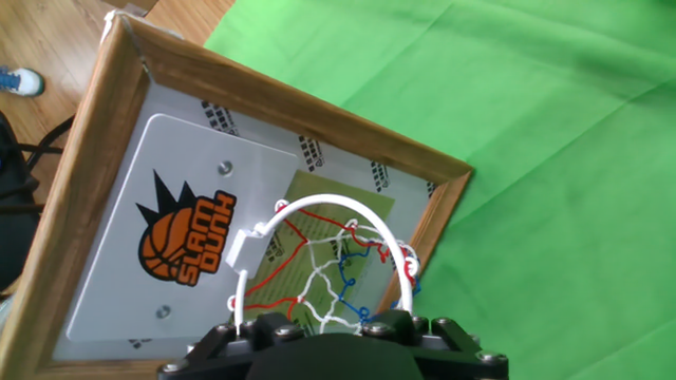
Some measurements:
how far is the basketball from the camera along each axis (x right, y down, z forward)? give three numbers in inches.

(-4.8, 1.8, 12.9)

